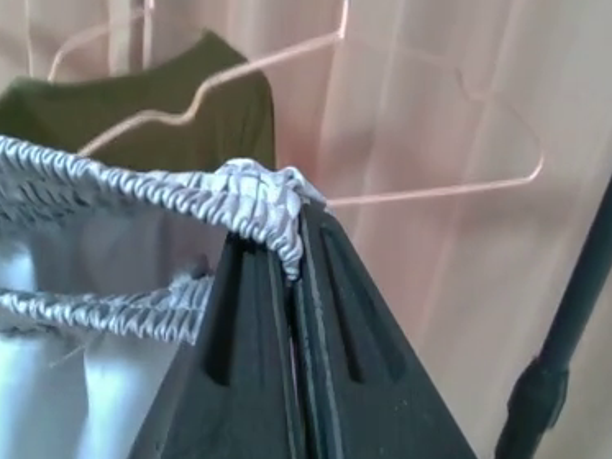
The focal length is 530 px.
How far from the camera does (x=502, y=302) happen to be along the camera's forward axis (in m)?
0.65

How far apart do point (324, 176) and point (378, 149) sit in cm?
7.7

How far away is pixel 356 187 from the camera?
26.11 inches

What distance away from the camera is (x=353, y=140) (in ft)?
2.10

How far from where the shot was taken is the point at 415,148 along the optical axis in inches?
24.32

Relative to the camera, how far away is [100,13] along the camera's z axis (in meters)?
0.69

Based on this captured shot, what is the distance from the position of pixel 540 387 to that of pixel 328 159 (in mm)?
351

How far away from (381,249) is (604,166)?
0.25m

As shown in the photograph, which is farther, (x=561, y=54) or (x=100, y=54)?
(x=100, y=54)

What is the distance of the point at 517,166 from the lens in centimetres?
58.8

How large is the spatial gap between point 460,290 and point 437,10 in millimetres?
317

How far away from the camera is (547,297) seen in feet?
2.06

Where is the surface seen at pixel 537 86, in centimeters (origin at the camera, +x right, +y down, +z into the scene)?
(22.5, -14.1, 55.2)

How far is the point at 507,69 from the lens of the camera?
556 millimetres

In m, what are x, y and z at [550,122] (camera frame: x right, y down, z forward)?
(0.242, -0.107, 0.560)

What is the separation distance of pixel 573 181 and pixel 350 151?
235 millimetres

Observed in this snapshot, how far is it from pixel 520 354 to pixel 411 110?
32.2 cm

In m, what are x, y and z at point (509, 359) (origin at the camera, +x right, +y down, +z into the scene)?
(0.244, 0.158, 0.670)

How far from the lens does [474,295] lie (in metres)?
0.66
